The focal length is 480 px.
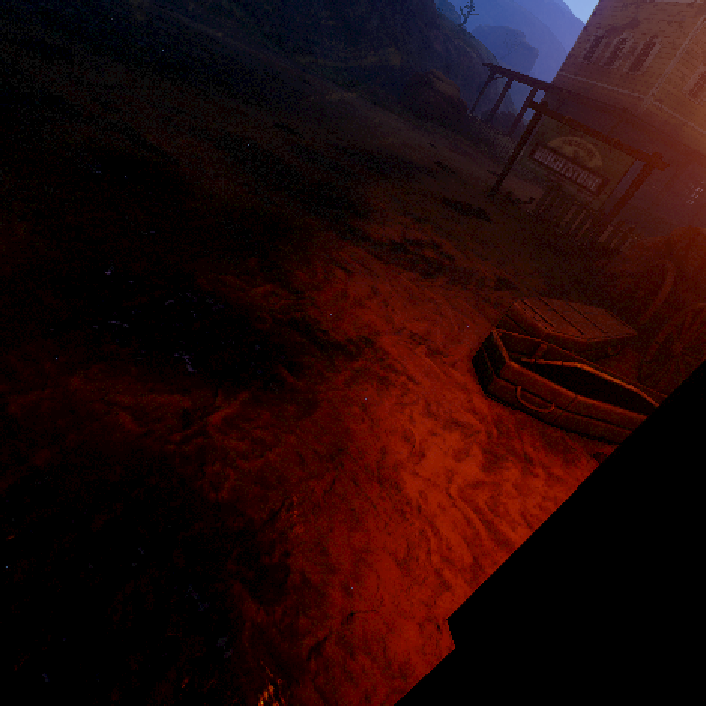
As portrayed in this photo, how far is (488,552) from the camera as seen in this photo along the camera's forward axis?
2591 mm

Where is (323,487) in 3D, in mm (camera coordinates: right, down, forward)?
(-146, 663, 2445)

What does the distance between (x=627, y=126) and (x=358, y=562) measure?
26.4m

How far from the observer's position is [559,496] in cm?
319

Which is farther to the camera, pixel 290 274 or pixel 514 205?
pixel 514 205

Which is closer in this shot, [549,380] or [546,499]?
[546,499]

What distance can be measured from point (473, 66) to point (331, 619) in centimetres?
4256

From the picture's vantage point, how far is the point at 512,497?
299 centimetres

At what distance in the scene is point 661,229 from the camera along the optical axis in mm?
21217

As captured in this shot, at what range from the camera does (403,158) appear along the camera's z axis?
36.5 ft

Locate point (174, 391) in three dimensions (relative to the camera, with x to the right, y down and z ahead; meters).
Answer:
(-0.93, 0.19, 2.52)

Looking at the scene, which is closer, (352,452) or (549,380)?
(352,452)

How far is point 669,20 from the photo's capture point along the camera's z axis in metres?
21.1

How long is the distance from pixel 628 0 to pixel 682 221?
11687mm

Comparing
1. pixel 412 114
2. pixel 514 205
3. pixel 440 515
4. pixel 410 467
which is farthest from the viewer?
pixel 412 114

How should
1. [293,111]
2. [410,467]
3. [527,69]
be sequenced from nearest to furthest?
[410,467] → [293,111] → [527,69]

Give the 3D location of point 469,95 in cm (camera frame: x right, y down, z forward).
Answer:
(903, -2001, 3601)

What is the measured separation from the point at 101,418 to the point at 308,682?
1.39m

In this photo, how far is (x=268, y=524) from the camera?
216cm

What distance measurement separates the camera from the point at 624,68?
22895 millimetres

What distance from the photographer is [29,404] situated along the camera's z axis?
212 cm

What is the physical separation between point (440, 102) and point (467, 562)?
22.5 m

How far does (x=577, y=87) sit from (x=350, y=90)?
14.8 m
